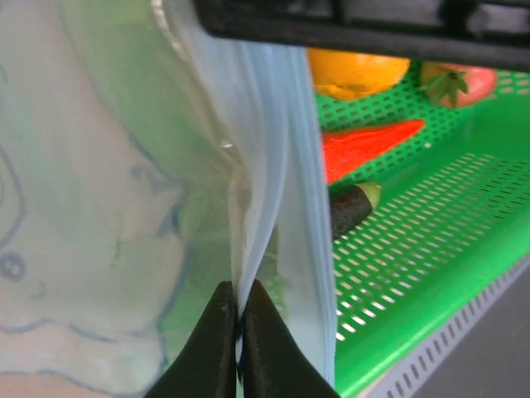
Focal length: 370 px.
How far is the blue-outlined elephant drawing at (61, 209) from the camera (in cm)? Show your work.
Actual span ≈ 18.4 cm
Opposite edges: (61, 24), (61, 375)
Span in the image = 375 - 24 = 351 px
Distance = focal length * actual span / span in the image = 370 * 18.4 / 351 = 19.4 cm
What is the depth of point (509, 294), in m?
0.38
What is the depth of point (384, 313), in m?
0.19
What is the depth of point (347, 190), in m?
0.26
